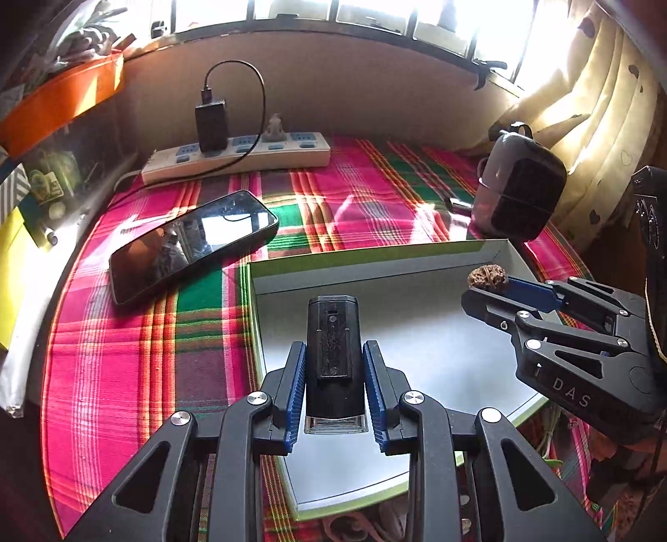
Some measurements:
please estimate depth for the black charger @ (211, 124)
Answer in m. Just the number.
0.246
Where along the depth axis is the shallow white tray @ (375, 267), counting from the camera in m? Just the number.
0.190
Quick one: depth of the white power strip @ (259, 158) in m? Just the number.
0.282
From this vantage point, how far off is the counter @ (124, 375) in m? Just the number.
0.126
how far away is the black battery @ (332, 355) from the camera in this shot
Answer in m. Just the number.
0.110
Quick one: depth of the dark phone @ (192, 242) in m? Just the number.
0.192
